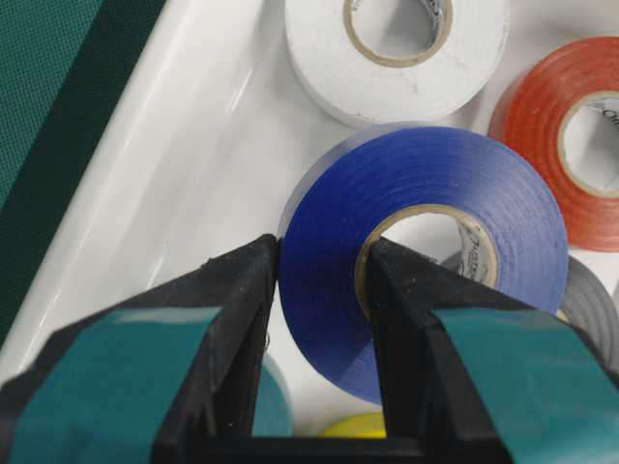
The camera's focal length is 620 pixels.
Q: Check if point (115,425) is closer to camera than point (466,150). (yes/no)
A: yes
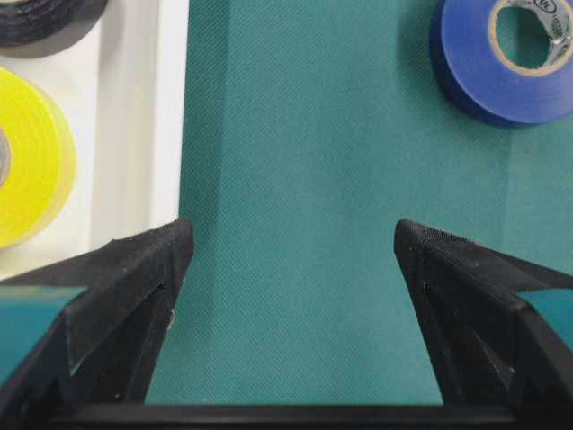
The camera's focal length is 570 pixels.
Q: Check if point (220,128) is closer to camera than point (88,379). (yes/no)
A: no
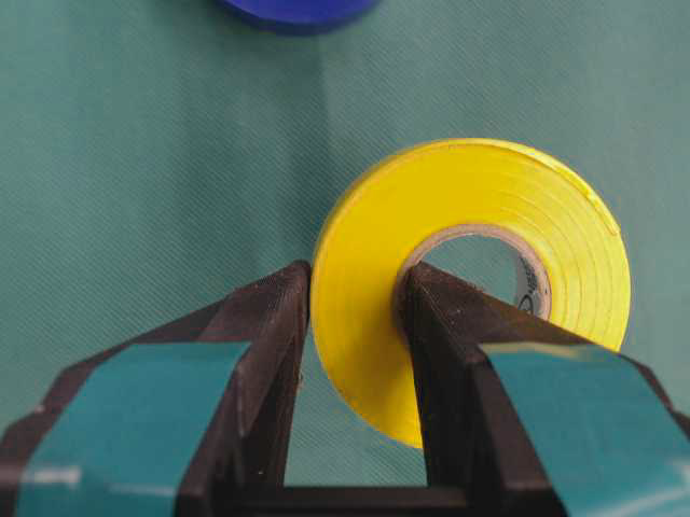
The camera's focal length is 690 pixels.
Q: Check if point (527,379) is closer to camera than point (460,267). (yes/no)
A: yes
